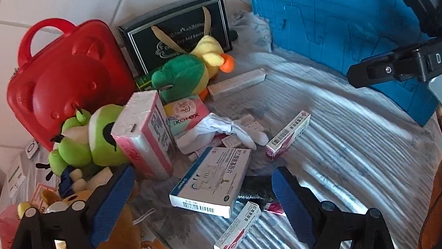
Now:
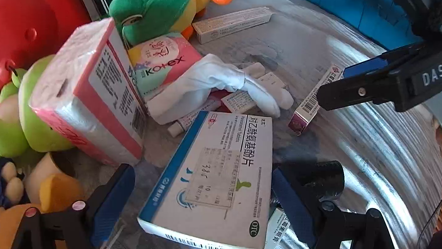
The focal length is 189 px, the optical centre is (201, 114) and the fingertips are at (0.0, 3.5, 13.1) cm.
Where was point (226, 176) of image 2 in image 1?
[216, 177]
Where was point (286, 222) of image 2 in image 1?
[254, 210]
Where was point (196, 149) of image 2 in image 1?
[202, 165]
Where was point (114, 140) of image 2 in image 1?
[157, 159]
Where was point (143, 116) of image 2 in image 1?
[173, 149]
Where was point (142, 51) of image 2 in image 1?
[173, 108]
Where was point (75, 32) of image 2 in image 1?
[133, 95]
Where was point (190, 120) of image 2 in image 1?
[202, 151]
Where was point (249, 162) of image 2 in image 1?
[230, 171]
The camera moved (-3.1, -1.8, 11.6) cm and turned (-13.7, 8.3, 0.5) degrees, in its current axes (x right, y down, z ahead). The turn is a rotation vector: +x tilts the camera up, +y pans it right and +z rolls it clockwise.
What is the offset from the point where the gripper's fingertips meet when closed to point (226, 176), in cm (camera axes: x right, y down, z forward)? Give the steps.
In image 1: (216, 177)
Lens distortion: small
Corrected for the turn = (216, 177) rotated by (13.7, -8.3, -0.5) degrees = (189, 130)
Disparity in y = 130 - 176 = -46 px
Pixels from centre = 130 - 114 = 16 px
Depth = (focal length * move down - pixels from centre * move ahead) / disparity = (189 * (-1.8) - 16 * 11.6) / (-46) = (-340.2 - 185.6) / (-46) = -525.8 / (-46) = 11.4 cm
Right of the camera: about 1.6 cm
Down from the camera: about 3.9 cm
From the fingertips = (right, down, depth) - fingertips = (1.6, 3.9, 11.4) - (0.0, 3.5, 13.1) = (1.6, 0.4, -1.7) cm
Would closing now pinch that exact spot? yes
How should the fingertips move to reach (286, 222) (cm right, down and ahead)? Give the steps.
In image 1: (254, 210)
Lens distortion: too large to triangulate
Estimated depth: about 11.5 cm
Right of the camera: about 6.5 cm
Down from the camera: about 8.1 cm
From the fingertips = (right, down, depth) - fingertips = (6.5, 8.1, 11.5) - (0.0, 3.5, 13.1) = (6.5, 4.6, -1.6) cm
Would closing now pinch that exact spot? no
